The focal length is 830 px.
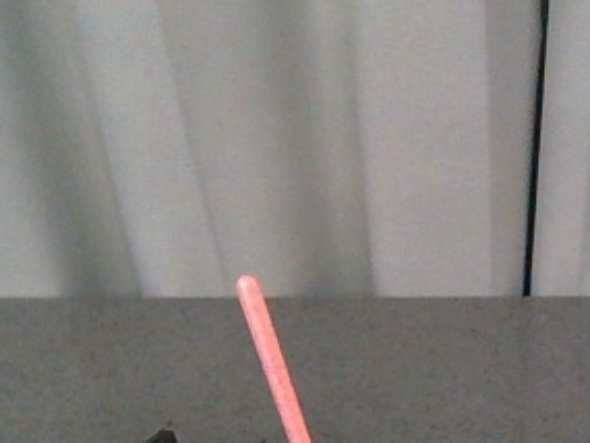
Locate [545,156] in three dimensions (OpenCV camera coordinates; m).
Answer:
(0.190, -0.050, 0.611)

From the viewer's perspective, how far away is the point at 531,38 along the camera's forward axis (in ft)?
1.906

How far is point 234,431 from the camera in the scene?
1.792 feet

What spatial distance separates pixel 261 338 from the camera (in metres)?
0.299

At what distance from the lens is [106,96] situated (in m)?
0.636

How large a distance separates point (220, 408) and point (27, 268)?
25.1 centimetres

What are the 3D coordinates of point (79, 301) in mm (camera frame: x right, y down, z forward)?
(-175, 67, 718)

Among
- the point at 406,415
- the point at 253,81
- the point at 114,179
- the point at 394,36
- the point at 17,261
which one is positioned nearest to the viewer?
the point at 406,415

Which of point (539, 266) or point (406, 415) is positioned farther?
point (539, 266)

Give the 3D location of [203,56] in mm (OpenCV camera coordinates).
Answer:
(-61, -114, 601)

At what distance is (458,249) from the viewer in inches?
25.44

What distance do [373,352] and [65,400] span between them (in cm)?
21.7

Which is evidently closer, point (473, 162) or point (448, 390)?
point (448, 390)

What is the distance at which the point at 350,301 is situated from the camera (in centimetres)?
67.2

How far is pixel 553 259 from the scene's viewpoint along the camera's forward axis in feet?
2.117

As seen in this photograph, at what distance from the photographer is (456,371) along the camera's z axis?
575mm

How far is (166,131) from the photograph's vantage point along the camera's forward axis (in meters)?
0.631

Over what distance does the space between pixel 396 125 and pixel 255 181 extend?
0.123m

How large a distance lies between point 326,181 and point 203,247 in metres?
0.111

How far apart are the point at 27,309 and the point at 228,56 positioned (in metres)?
0.274

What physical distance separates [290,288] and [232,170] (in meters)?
0.126

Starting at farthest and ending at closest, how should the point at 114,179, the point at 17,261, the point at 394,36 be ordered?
the point at 17,261 > the point at 114,179 > the point at 394,36

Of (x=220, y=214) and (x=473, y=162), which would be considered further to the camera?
(x=220, y=214)
